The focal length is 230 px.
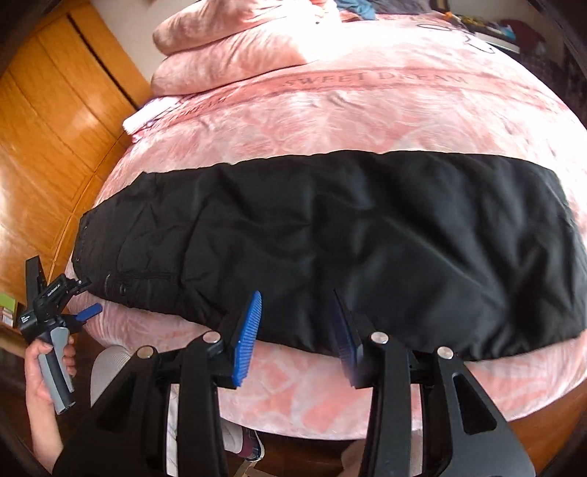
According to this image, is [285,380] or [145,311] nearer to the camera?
[285,380]

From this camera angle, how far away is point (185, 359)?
0.062 metres

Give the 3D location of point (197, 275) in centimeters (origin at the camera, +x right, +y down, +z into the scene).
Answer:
(-10.0, 3.5, 21.3)

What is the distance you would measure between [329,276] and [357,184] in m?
0.091

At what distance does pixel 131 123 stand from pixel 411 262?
3.254 ft

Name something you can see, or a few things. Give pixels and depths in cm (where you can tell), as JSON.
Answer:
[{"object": "pink bed cover", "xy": [330, 121], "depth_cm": 30.6}, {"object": "wooden wardrobe", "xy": [55, 110]}]

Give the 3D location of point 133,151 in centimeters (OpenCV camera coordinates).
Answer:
(-56.7, -31.5, 59.3)

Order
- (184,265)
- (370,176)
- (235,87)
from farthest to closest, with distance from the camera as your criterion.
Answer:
(235,87) → (184,265) → (370,176)

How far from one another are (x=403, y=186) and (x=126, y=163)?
81.2 cm

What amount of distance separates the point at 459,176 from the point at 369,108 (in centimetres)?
20.1

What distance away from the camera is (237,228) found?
0.219m

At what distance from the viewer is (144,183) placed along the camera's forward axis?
0.336m

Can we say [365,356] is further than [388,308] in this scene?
No

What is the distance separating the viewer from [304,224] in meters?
0.196

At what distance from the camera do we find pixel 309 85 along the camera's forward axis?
0.390m

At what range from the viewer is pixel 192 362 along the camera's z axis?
0.199ft

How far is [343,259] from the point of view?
171mm

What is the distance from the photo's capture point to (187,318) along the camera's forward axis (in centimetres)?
20.3
